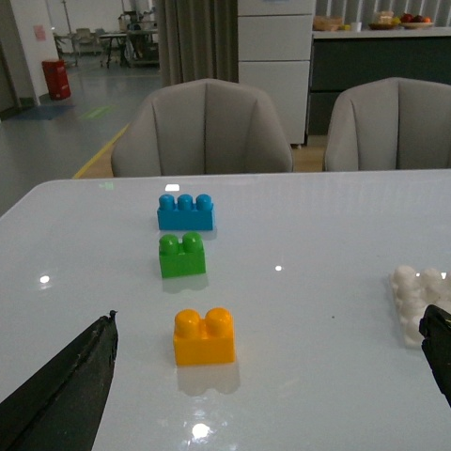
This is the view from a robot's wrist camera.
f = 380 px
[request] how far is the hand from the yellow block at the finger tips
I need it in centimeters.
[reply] About 29.8 centimeters.
